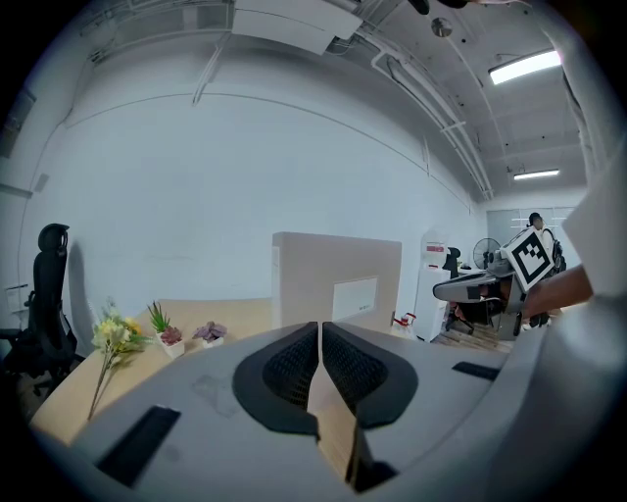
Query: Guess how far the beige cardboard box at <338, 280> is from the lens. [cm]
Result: 19.0
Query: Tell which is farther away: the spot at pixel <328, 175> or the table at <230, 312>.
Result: spot at pixel <328, 175>
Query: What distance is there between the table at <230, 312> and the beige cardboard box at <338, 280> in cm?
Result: 60.8
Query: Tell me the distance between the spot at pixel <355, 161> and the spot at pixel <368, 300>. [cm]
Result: 120.7
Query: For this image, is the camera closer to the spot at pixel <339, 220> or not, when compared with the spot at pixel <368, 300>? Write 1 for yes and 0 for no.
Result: 0
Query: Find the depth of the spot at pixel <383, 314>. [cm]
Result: 25.1
